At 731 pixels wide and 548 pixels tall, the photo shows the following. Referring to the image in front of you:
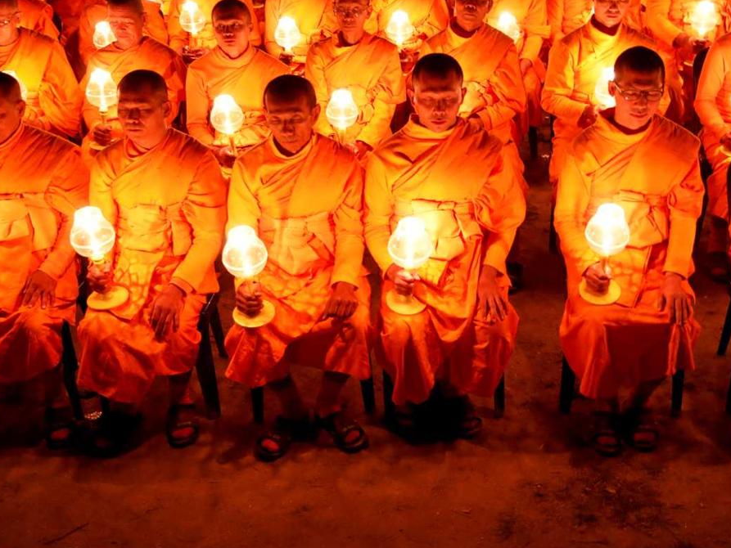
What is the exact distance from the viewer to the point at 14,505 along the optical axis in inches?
147

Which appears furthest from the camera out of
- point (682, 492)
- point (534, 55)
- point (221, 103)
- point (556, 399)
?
point (534, 55)

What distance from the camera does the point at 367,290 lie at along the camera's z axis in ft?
13.0

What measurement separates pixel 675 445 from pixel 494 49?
8.70 ft

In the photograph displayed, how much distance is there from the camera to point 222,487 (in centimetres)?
376

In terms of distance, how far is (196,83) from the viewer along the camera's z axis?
533cm

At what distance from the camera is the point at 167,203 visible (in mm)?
3975

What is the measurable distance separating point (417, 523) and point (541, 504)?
0.52 meters

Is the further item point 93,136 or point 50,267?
point 93,136

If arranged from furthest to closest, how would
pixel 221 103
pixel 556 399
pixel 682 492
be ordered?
pixel 221 103 > pixel 556 399 > pixel 682 492

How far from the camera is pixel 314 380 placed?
4.50 meters

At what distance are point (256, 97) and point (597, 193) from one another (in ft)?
7.65

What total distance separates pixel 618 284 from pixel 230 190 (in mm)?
1763

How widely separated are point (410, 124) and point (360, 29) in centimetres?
189

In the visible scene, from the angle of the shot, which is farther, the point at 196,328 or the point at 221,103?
the point at 221,103

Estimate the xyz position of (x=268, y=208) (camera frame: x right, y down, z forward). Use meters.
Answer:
(-0.43, -0.29, 3.91)

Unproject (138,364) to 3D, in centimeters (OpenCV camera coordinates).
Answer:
(-97, 39, 385)

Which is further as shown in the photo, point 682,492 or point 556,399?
point 556,399

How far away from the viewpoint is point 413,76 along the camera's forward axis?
3.83 meters

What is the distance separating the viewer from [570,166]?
12.7 feet

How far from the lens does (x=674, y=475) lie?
11.9ft

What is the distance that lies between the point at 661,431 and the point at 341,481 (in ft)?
4.79

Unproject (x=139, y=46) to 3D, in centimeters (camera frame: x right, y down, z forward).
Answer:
(-146, -148, 580)
